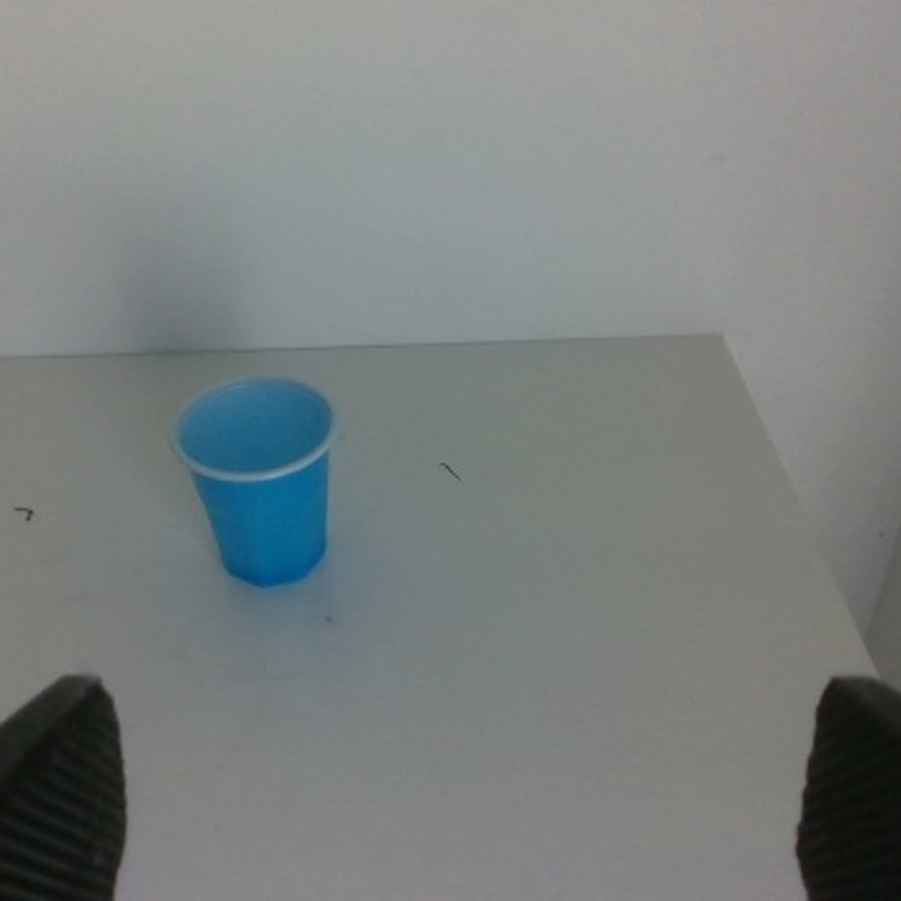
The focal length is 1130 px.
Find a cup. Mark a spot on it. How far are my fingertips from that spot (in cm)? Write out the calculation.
Where the fingertips would meet: at (474, 749), depth ≈ 11.9 cm
Cup: at (264, 484), depth ≈ 46.6 cm
Forward = object depth − fingertip depth = 46.6 − 11.9 = 34.7 cm
Right of the fingertips ≈ -6.7 cm
Down from the fingertips ≈ -1.7 cm
Total distance = √(forward² + right² + down²) = √(34.7² + (-6.7)² + (-1.7)²) = 35.4 cm
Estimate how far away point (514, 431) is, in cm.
60.7
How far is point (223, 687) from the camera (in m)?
0.480
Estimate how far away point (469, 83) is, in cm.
57.9
